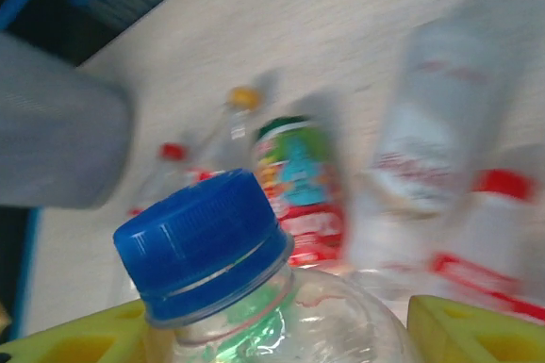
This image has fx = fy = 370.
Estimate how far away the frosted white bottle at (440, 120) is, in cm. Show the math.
Actual span ≈ 11.6 cm
Endpoints: (411, 209), (472, 29)
Span in pixels = √((472 − 411)² + (209 − 29)²) = 190 px
Depth = focal length × actual span / span in pixels = 370 × 11.6 / 190 = 22.6 cm
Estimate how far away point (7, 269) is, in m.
0.73
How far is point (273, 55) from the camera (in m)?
0.41
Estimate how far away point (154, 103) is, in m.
0.55
